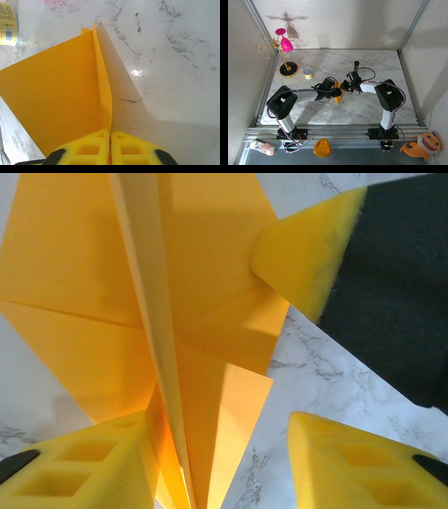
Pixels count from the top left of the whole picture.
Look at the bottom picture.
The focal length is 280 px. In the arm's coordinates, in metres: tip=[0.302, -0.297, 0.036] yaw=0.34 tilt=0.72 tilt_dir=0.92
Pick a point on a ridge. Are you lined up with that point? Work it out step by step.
Ridge: pixel (151, 313)
Spot straight below the gripper: (207, 414)
Offset right in the picture ≈ -0.024 m
Offset up in the picture ≈ 0.039 m
Picture right, in the arm's axes = (cos(yaw), sin(yaw)) = (cos(0.34), sin(0.34)) = (0.943, 0.333)
Picture up, in the arm's axes = (-sin(yaw), cos(yaw)) = (-0.333, 0.943)
Move = offset right · picture right + offset up · picture up = -0.024 · (0.943, 0.333) + 0.039 · (-0.333, 0.943) = (-0.036, 0.029) m
Target = tip + move = (0.302, -0.297) + (-0.036, 0.029) = (0.266, -0.268) m
Distance to move = √((-0.036)² + 0.029²) = 0.046 m
Lined up (within 0.02 m)? 0.046 ≥ 0.02, so no
